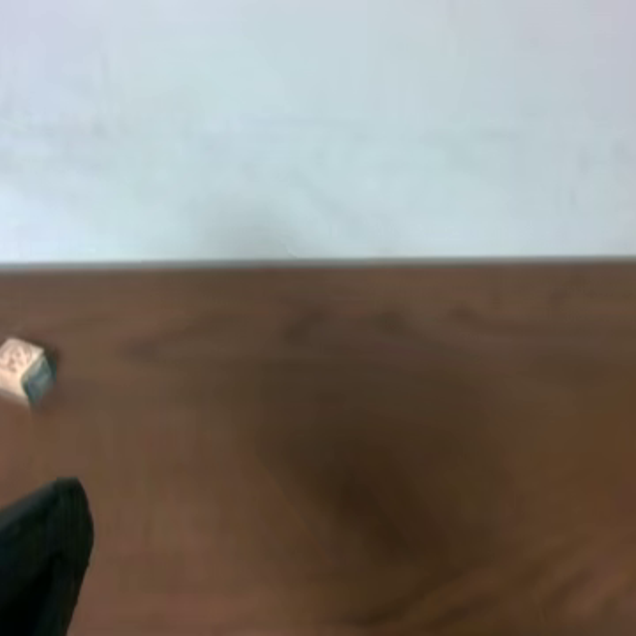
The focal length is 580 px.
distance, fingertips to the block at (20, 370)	0.419 metres
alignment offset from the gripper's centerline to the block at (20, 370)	left 0.258 metres and down 0.143 metres
